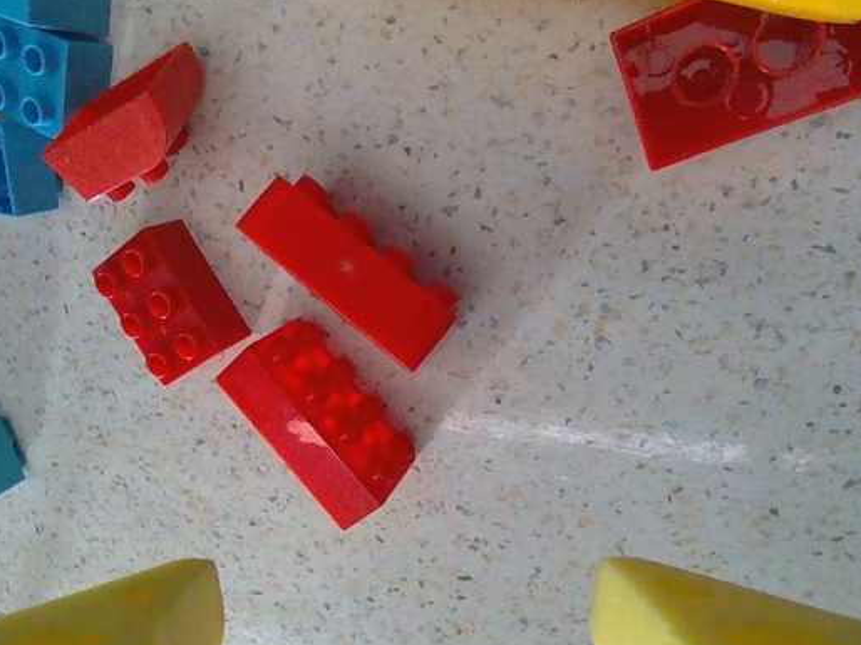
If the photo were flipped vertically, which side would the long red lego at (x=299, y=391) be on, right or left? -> left
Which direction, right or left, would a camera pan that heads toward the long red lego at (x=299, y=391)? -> left
